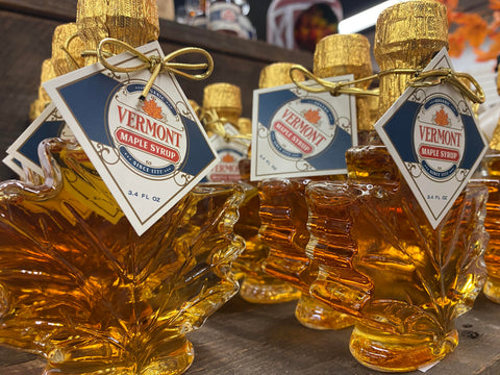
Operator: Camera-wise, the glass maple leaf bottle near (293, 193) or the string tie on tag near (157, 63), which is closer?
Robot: The string tie on tag
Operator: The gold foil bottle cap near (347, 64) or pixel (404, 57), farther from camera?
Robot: The gold foil bottle cap near (347, 64)
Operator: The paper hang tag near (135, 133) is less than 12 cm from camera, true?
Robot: Nope
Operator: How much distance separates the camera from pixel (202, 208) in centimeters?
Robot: Roughly 24.0 cm
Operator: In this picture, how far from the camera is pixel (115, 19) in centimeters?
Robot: Roughly 21.7 cm
